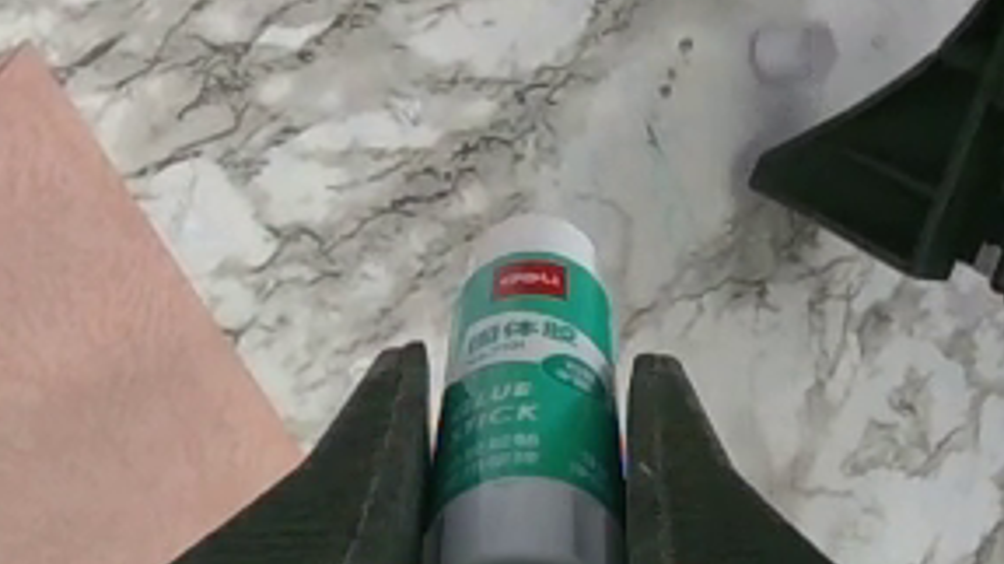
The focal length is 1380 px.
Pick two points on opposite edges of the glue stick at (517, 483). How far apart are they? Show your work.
True size ≈ 1.4 cm
Endpoints: (432, 483), (620, 483)
Apparent size = 620 - 432 = 188 px
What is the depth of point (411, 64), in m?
0.358
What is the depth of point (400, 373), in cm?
13.6
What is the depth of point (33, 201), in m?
0.277
